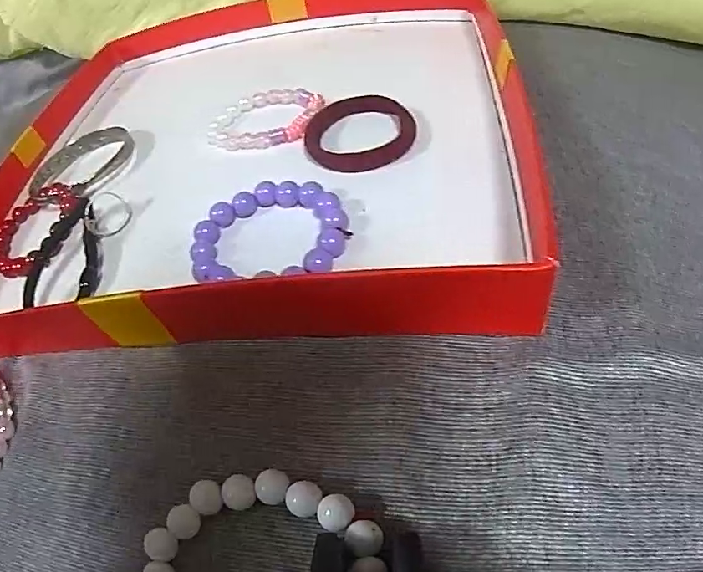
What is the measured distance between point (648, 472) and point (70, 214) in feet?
0.764

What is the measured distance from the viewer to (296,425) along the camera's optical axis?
0.141 m

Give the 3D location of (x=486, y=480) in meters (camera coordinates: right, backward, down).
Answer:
(0.035, -0.122, 0.049)

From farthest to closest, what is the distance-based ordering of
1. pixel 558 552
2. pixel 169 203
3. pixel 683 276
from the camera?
pixel 169 203, pixel 683 276, pixel 558 552

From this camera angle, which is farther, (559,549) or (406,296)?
(406,296)

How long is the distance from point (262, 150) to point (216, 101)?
0.074 metres

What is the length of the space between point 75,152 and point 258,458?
0.769 ft

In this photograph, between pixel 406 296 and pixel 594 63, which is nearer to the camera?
pixel 406 296

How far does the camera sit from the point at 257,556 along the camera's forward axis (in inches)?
4.64

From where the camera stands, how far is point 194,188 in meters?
0.219

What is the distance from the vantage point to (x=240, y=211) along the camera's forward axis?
0.637ft

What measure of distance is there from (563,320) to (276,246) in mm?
101

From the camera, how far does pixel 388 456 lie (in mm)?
130

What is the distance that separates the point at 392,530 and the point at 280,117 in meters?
0.198

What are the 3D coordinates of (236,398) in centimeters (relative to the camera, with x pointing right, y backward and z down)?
(-3.5, -15.0, 3.3)

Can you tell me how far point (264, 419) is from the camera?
0.143 meters

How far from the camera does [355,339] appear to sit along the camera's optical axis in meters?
0.156

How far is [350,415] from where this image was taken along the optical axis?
14.0 centimetres

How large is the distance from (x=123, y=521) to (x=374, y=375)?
8.7cm

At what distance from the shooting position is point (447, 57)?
0.894 feet

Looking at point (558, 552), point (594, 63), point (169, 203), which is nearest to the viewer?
point (558, 552)

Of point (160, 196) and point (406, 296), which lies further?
point (160, 196)

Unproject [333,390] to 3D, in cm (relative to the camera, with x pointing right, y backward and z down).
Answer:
(-0.5, -14.6, 3.0)
